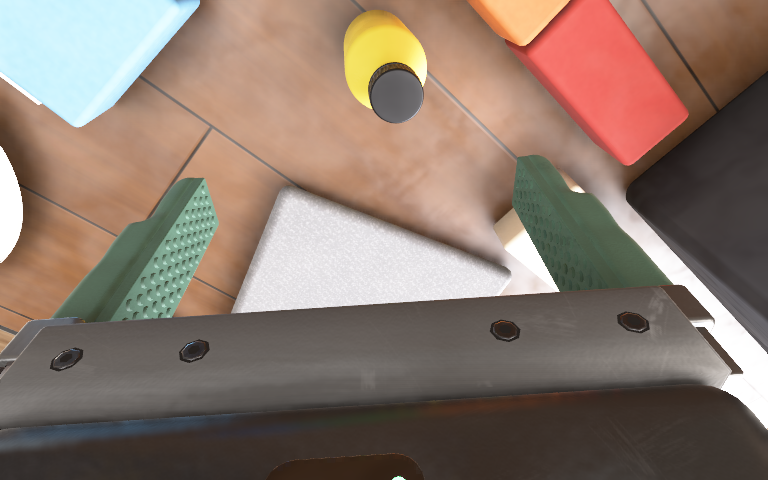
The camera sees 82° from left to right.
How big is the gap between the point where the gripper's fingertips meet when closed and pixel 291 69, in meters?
0.208

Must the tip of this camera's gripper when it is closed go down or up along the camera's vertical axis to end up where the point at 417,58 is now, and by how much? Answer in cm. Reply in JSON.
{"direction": "up", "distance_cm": 8.1}

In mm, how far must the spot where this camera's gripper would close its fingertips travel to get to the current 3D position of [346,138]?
211

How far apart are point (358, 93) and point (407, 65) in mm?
45

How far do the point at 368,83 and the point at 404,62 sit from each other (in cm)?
2.1

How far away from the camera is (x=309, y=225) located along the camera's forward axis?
1.254 feet

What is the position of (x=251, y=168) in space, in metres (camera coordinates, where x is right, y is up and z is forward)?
(-0.110, 0.060, 0.369)

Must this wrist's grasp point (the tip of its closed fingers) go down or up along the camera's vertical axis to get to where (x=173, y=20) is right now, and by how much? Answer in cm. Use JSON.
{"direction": "up", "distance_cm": 11.3}

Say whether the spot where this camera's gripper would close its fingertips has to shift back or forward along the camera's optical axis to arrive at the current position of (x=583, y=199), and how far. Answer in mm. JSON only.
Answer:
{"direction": "back", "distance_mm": 35}

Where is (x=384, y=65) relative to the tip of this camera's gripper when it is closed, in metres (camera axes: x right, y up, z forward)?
(0.008, 0.066, 0.050)

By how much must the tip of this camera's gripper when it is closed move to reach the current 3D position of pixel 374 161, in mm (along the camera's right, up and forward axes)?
(0, 48, 212)

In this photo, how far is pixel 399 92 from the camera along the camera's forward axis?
0.207 m

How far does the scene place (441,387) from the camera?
63 millimetres

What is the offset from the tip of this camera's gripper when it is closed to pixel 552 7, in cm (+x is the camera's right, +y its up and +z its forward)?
(11.1, 12.4, 10.8)

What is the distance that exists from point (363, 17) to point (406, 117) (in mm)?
118

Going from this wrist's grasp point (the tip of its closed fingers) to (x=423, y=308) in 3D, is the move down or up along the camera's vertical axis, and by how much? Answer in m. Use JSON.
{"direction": "down", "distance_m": 0.030}

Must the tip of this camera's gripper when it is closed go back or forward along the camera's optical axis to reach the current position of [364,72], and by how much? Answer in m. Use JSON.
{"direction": "forward", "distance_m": 0.072}

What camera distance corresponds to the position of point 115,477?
2.14 inches

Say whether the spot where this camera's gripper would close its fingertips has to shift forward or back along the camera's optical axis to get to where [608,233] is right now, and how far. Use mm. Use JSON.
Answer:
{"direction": "back", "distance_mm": 49}

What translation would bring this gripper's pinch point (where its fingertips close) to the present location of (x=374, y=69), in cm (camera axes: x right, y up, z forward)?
(0.3, 7.0, 6.5)
